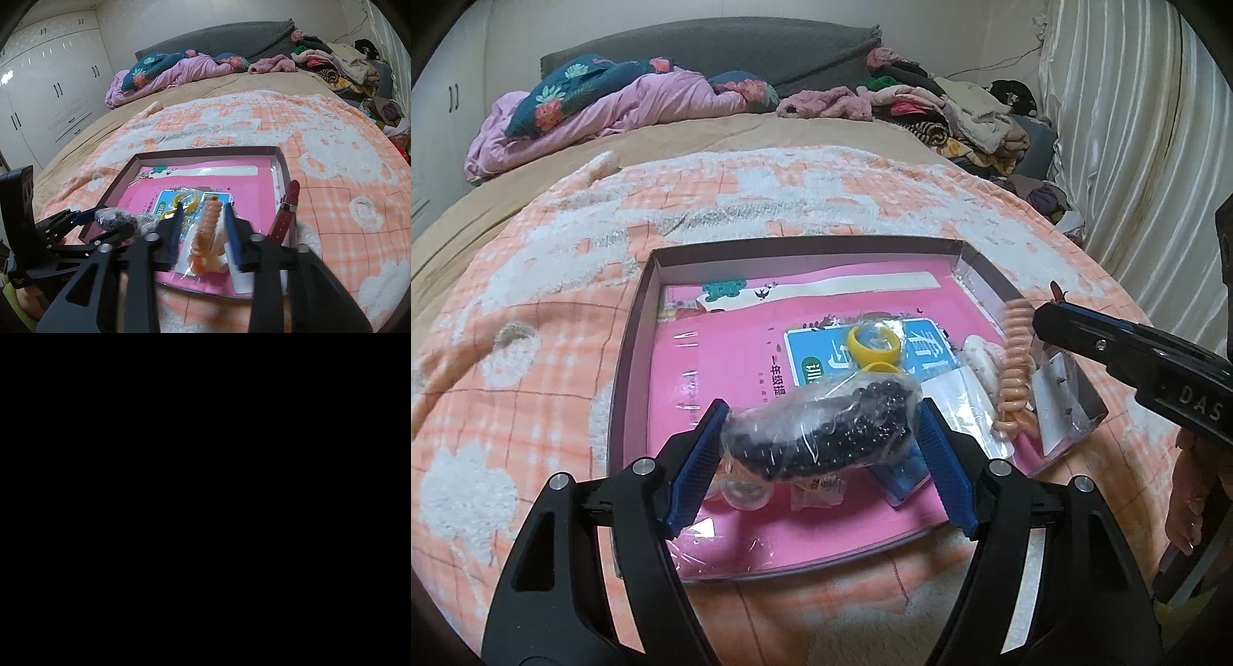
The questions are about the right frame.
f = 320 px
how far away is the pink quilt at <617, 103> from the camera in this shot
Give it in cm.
81.8 centimetres
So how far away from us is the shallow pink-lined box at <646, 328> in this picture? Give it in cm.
18.9 centimetres
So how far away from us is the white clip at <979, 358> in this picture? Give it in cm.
19.2 centimetres
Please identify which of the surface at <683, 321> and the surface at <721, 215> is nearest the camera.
the surface at <683, 321>
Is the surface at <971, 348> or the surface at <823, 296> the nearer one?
the surface at <971, 348>
